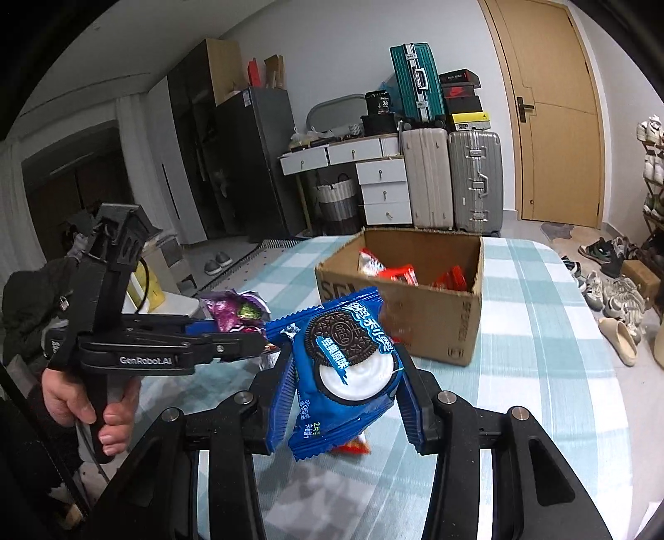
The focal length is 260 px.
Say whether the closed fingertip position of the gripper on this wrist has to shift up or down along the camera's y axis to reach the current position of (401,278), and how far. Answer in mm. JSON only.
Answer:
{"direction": "up", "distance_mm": 50}

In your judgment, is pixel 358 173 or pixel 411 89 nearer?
pixel 411 89

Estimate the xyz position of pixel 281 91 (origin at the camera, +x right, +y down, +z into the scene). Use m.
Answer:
(-0.575, -1.811, 1.774)

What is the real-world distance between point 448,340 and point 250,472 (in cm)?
24.5

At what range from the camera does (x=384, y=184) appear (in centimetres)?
165.9

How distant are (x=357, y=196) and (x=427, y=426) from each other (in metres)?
2.026

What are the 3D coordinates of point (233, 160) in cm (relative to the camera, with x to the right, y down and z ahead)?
(-102.2, -117.8, 198.1)

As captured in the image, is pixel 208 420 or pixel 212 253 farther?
pixel 212 253

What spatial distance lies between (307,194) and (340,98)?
929 millimetres

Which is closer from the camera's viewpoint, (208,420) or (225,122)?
(208,420)

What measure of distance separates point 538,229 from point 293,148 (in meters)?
2.089

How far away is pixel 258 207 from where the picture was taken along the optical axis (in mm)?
2161

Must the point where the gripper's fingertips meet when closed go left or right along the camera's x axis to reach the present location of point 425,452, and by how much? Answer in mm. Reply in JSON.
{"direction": "right", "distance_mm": 23}

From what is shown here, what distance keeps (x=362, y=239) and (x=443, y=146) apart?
1.369 meters

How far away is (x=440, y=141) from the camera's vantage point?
4.359ft

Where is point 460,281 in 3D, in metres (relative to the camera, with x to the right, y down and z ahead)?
(0.138, -0.008, 0.279)

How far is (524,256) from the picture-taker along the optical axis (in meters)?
0.431

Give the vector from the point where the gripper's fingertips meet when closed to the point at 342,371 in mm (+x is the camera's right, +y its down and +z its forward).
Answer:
(-1, -5, -36)

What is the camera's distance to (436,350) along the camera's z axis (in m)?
0.268

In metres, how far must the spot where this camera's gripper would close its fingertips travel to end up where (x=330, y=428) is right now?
0.048

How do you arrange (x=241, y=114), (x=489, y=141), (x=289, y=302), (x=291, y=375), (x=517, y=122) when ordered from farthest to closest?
(x=241, y=114) → (x=517, y=122) → (x=489, y=141) → (x=289, y=302) → (x=291, y=375)

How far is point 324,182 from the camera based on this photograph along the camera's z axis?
219.5 centimetres

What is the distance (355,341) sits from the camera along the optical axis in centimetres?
10.2

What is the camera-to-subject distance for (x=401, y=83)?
48.46 inches

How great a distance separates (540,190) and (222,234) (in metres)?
3.254

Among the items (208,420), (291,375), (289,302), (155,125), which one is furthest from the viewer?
(155,125)

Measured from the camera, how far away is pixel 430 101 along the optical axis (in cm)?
124.5
